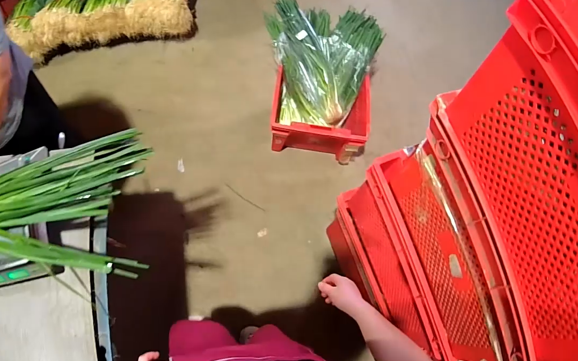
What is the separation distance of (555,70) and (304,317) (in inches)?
52.08

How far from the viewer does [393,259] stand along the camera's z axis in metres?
0.896

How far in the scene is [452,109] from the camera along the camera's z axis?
1.756 ft

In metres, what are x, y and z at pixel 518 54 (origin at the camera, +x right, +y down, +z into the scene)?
(0.320, -0.167, 0.349)

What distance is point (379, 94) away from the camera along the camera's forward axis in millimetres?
1972

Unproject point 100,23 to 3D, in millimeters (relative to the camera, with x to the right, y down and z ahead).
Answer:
(-1038, -850, 1448)

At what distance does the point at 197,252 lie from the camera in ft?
4.650

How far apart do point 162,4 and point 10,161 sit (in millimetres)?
1306

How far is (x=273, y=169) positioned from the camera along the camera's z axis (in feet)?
5.262

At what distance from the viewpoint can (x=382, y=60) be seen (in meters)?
2.179

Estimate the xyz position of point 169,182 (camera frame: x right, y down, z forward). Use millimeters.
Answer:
(-567, 12, 1505)

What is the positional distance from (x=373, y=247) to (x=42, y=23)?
6.588 feet

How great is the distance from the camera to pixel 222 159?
5.240ft

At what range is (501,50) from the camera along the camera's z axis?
38.5 cm

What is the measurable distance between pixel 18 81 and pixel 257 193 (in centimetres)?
111.9

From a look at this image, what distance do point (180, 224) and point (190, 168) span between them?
289 mm

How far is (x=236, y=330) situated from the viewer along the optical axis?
129.7cm

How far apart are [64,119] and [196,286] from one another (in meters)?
0.879
